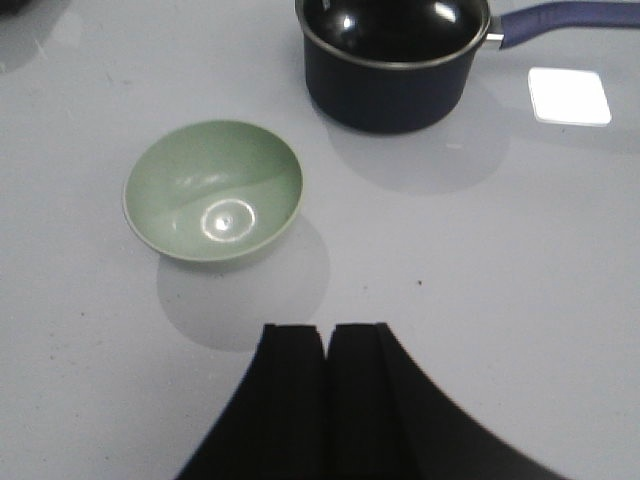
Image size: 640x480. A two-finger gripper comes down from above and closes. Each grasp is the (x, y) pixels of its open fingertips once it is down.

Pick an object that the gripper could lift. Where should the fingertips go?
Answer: [[189, 300], [194, 241]]

